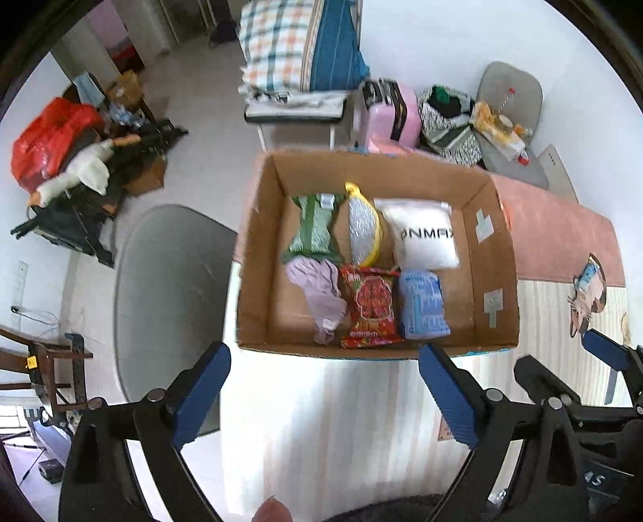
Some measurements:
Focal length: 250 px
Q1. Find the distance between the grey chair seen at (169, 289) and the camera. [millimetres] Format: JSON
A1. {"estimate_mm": 311}

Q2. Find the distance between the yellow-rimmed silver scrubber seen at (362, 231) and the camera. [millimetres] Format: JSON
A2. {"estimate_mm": 353}

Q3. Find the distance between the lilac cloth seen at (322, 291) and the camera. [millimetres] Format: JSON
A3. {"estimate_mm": 316}

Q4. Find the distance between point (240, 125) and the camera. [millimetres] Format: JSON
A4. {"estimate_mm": 1404}

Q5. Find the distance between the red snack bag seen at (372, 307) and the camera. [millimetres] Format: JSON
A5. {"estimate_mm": 319}

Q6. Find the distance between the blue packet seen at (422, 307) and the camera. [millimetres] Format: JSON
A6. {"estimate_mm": 310}

